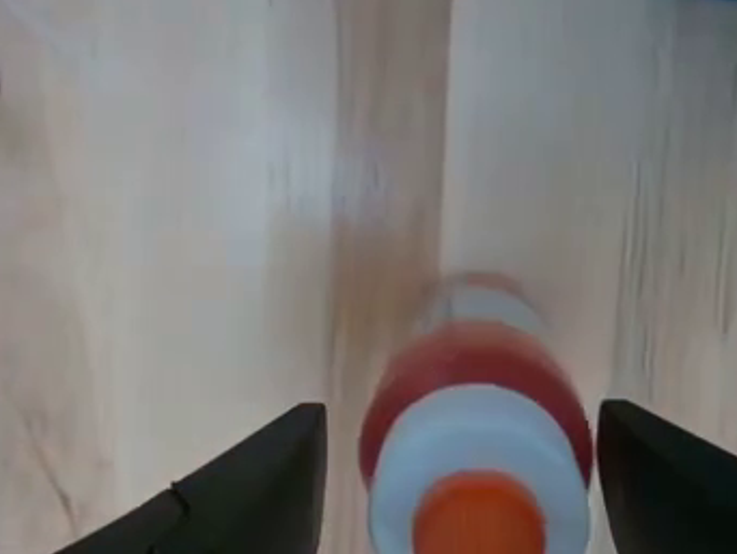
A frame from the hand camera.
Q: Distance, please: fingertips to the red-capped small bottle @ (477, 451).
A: Estimated at 26 mm.
